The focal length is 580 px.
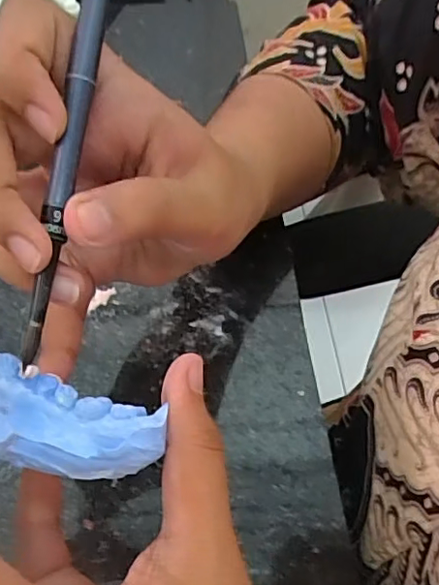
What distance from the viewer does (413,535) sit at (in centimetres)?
21.9

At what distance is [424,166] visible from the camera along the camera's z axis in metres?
0.330

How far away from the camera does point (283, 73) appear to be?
0.316 m

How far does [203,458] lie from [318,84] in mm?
223

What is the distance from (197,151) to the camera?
0.666 feet

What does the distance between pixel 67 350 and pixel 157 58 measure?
30.1 centimetres

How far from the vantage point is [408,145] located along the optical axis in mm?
322

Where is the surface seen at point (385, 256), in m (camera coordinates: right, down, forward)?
(0.118, -0.022, 0.451)

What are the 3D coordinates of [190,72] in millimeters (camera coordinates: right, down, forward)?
(-24, -149, 430)

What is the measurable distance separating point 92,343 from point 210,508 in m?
0.151

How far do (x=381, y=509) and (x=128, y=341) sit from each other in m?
0.138

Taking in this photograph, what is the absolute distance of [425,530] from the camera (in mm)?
215

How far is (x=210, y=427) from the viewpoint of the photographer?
15.8cm

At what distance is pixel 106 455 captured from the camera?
0.495 feet

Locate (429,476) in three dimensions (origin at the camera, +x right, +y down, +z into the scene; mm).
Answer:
(76, 69, 215)

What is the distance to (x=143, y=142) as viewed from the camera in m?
0.191

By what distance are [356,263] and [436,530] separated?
26.1cm
